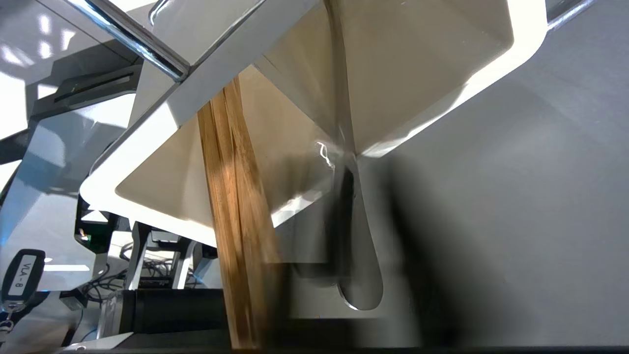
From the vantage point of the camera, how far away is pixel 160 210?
13.6cm

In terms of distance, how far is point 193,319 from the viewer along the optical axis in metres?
0.439

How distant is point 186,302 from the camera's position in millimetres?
456

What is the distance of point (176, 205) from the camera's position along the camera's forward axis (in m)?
0.143

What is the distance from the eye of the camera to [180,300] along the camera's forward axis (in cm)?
45.6

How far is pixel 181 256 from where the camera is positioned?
2.444 feet

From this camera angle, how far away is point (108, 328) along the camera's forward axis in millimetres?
410
